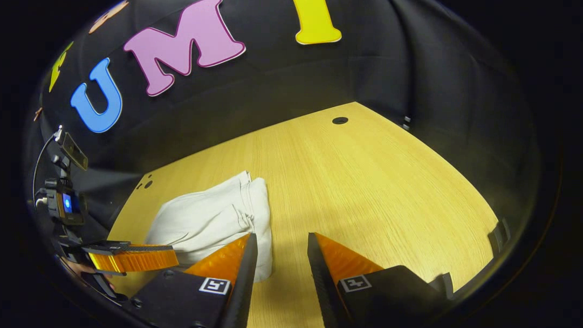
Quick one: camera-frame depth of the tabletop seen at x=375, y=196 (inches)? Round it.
12 inches

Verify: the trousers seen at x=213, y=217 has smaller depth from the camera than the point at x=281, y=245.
no

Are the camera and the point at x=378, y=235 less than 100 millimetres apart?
no

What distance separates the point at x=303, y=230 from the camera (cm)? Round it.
30 centimetres

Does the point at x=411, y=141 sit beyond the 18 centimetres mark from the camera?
yes

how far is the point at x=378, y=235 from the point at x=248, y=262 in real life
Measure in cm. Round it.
23 centimetres

